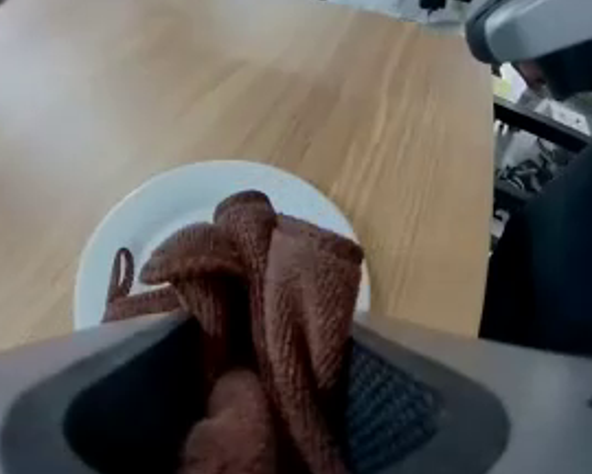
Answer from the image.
I need to know: is the spot at pixel (347, 279) nearer the camera than the plate at (119, 244) is? (Y/N)
=> Y.
I need to know: is the spot at pixel (55, 5) nearer the camera than the cloth at (266, 306) is? (Y/N)
=> N.
I need to know: is the spot at pixel (393, 290) nearer the camera than the spot at pixel (187, 297) is? (Y/N)
=> N.
I need to know: is the spot at pixel (163, 295) nearer the camera than the spot at pixel (40, 334) is? (Y/N)
=> Y.
What's the as-the-crow-flies distance from the plate at (119, 244) to the spot at pixel (393, 290)?
=> 16.8 centimeters.
19 centimeters — is the spot at pixel (176, 53) closer than that to the camera? (Y/N)
=> N.
